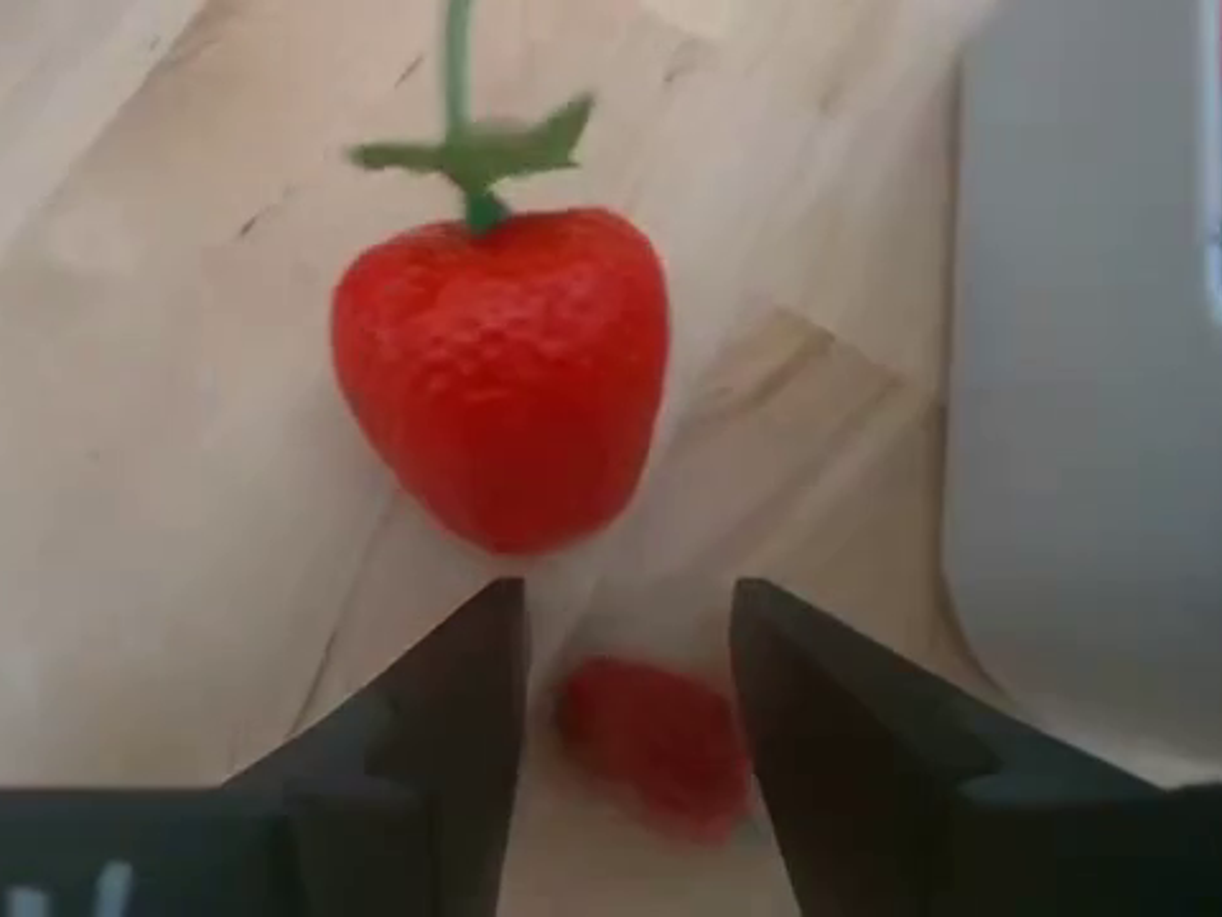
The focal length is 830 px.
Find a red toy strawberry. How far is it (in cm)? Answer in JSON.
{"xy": [500, 370], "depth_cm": 8.3}
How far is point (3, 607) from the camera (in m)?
0.105
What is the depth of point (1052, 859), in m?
0.048
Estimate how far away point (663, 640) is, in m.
0.114
